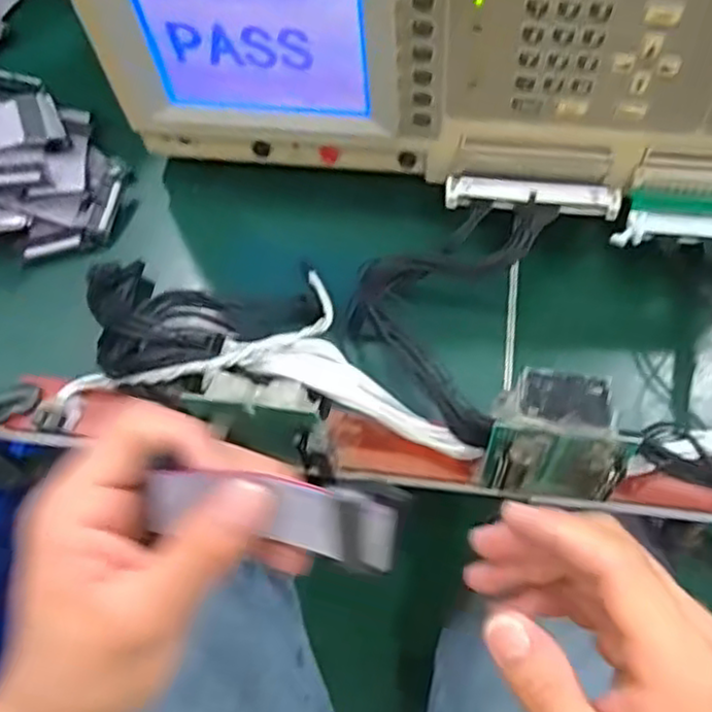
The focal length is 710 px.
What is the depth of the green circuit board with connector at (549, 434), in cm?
33.8
